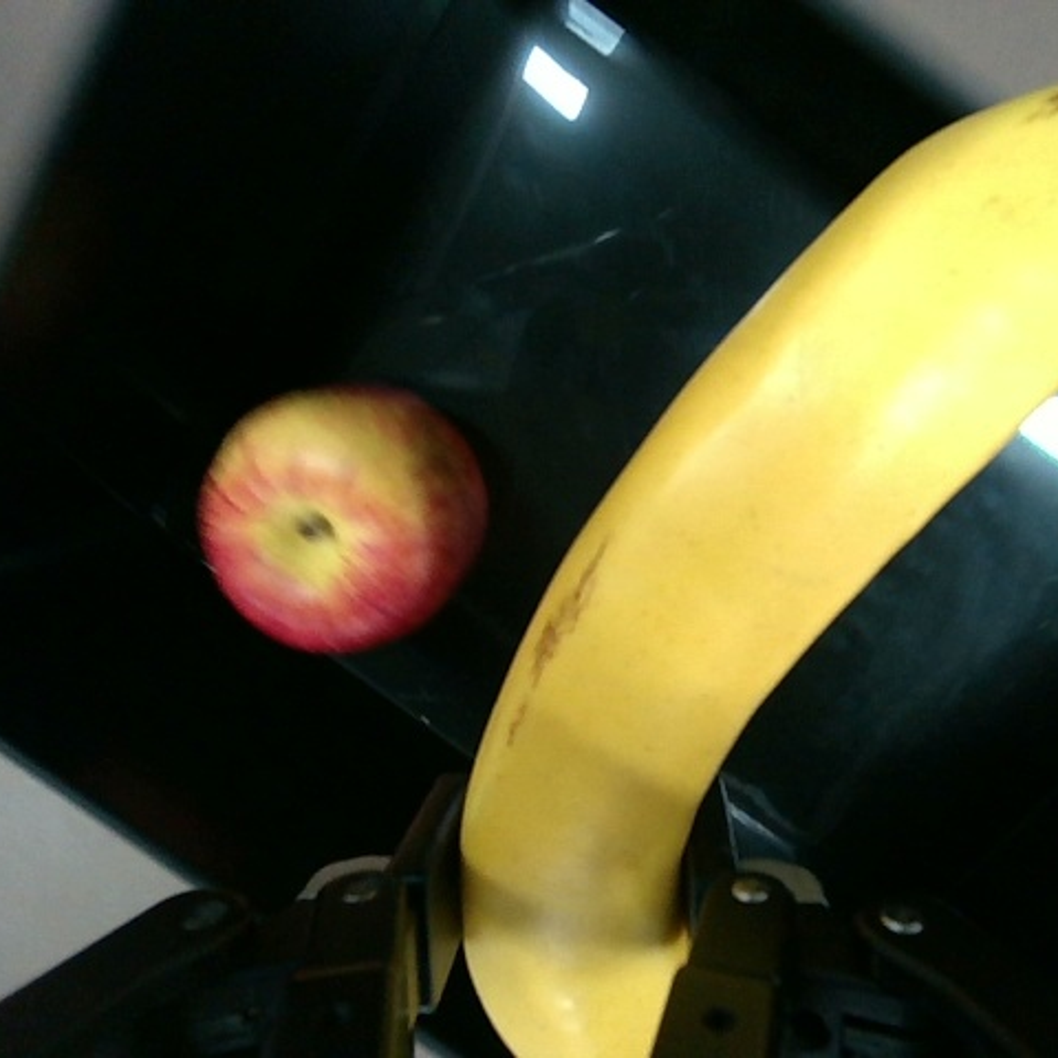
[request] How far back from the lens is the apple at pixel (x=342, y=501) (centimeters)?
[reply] That's 20.9 cm.
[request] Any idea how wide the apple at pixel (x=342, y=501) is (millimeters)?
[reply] My estimate is 75 mm.
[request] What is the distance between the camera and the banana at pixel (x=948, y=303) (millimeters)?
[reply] Approximately 99 mm.
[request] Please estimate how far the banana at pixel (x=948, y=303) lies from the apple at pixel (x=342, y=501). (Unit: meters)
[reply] It comes to 0.155 m.
